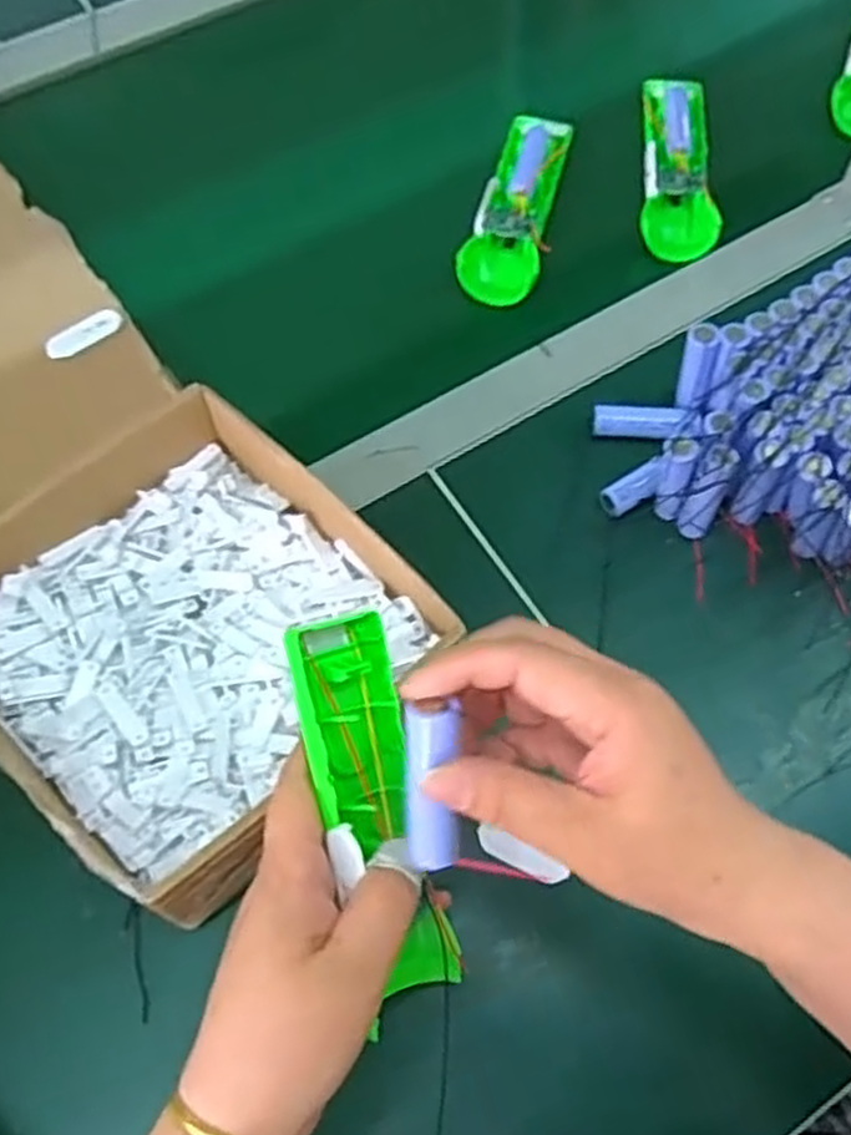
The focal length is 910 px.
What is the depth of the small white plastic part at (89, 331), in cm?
57.8
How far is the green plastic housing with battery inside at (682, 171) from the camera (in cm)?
64.5
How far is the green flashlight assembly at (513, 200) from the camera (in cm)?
62.4
